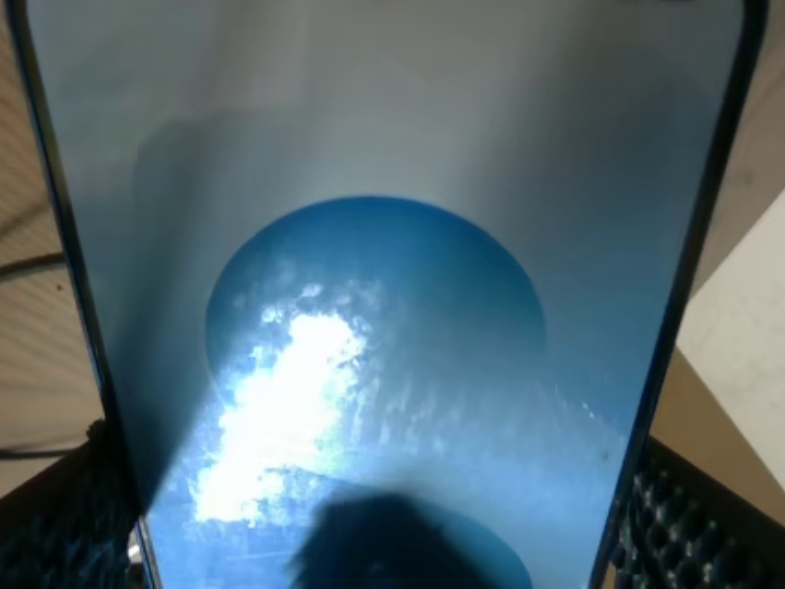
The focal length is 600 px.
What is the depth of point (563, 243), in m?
0.073
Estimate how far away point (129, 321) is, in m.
0.077
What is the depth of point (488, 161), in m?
0.069
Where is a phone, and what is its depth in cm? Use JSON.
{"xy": [386, 126], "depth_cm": 6.8}
